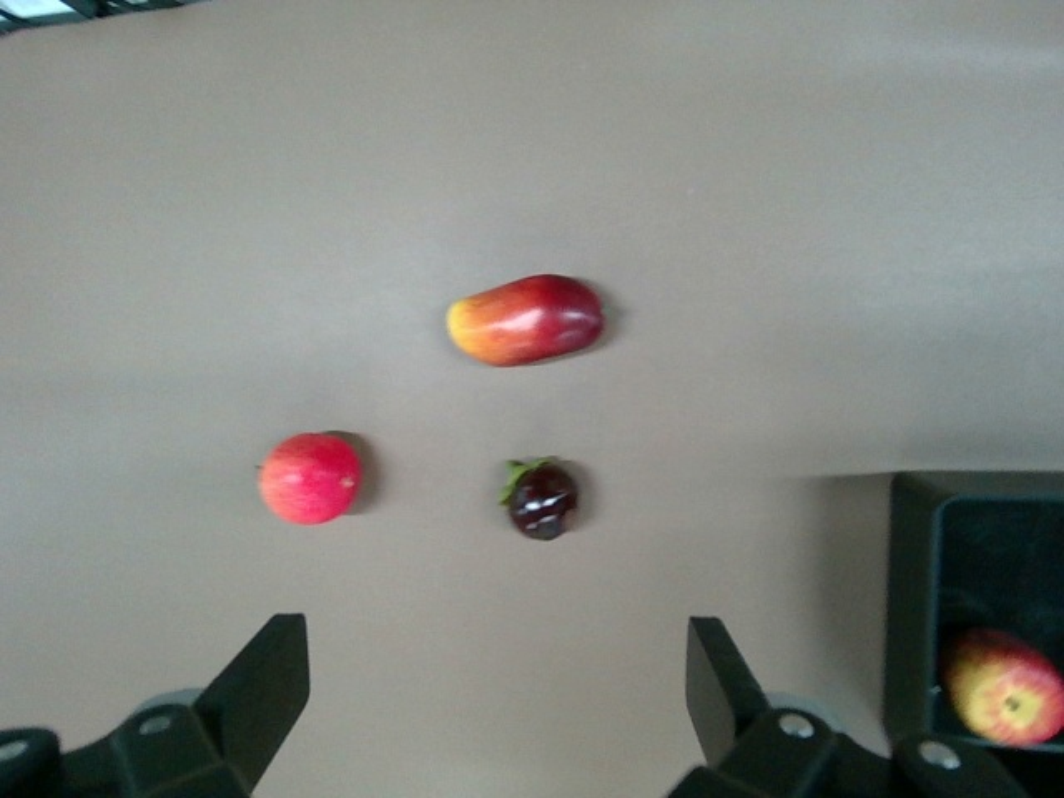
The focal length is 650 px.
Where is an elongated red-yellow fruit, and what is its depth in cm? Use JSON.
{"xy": [541, 316], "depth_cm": 47.2}
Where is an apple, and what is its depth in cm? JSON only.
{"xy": [1003, 685], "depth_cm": 44.0}
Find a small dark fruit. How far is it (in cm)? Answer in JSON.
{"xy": [541, 494], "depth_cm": 50.0}
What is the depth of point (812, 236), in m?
0.486
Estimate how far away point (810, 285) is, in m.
0.491
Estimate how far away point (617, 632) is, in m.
0.554
